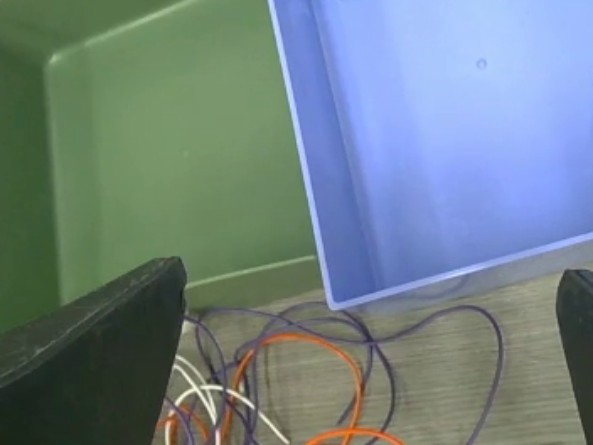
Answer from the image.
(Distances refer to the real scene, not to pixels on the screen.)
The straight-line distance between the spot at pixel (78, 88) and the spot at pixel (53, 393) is 35.9 cm.
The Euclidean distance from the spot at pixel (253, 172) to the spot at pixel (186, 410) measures 12.9 cm.
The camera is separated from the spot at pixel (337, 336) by 32.7 cm.
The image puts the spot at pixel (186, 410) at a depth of 35.1 cm.
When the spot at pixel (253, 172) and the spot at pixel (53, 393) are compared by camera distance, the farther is the spot at pixel (253, 172).
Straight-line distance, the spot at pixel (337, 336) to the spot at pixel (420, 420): 5.7 cm.
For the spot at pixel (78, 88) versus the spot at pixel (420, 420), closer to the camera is the spot at pixel (420, 420).
